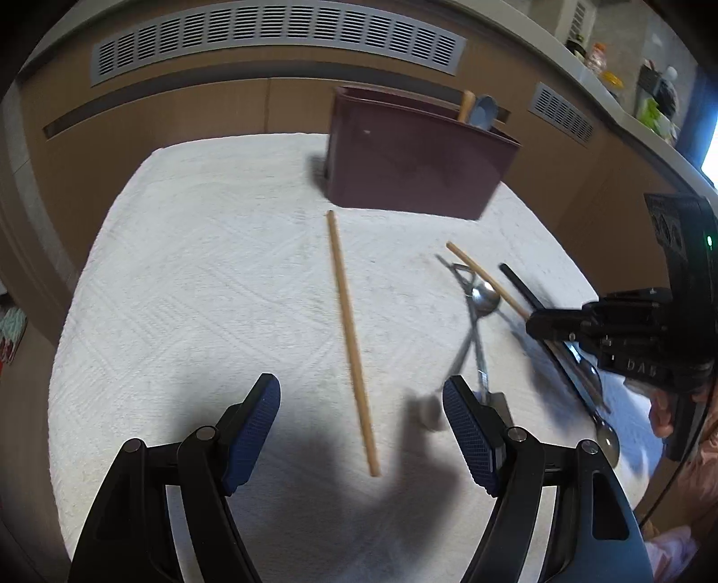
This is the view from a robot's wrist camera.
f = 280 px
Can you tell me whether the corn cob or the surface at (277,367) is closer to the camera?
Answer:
no corn cob in view
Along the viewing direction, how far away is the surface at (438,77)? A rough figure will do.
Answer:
approx. 0.33 metres
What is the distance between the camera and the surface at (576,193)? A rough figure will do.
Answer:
approx. 0.61 metres
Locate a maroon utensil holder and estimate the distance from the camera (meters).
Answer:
(413,170), 0.23 metres
